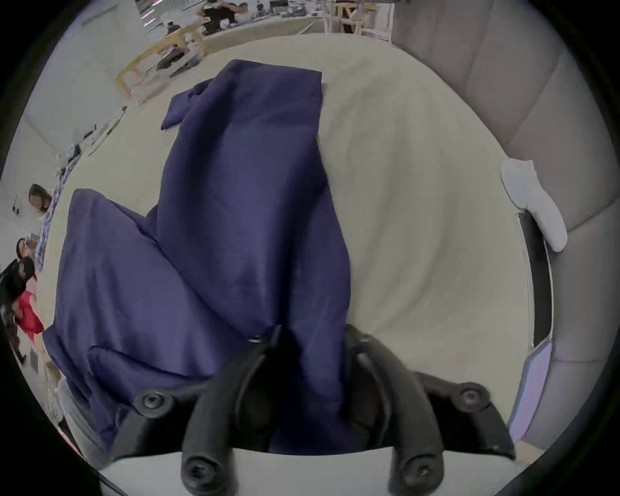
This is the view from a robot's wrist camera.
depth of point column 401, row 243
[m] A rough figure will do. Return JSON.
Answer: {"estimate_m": 0.13}
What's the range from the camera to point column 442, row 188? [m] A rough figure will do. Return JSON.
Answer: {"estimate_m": 0.14}
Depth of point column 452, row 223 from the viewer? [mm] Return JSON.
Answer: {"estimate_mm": 132}
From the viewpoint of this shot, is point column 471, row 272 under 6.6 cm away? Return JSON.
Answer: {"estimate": false}
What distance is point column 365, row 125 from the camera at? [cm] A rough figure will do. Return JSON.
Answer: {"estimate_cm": 16}
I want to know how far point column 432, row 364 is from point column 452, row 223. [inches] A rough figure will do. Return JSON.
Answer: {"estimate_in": 5}
